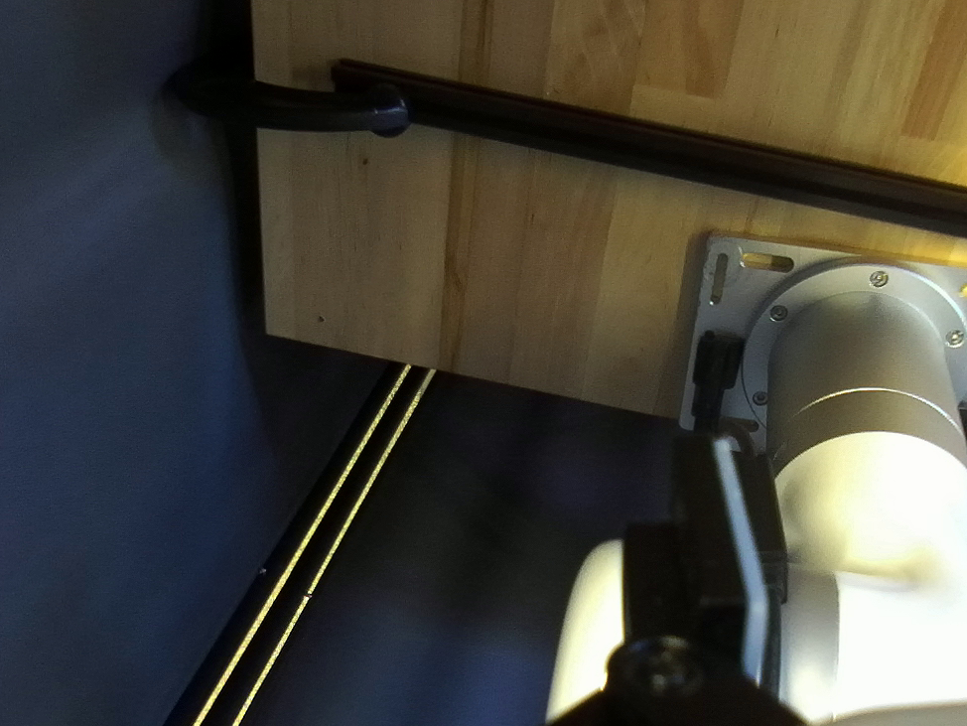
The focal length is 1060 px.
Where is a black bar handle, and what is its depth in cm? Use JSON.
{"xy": [219, 94], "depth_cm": 51.9}
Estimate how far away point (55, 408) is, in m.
0.482
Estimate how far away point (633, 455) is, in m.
1.008
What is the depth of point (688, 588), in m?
0.118
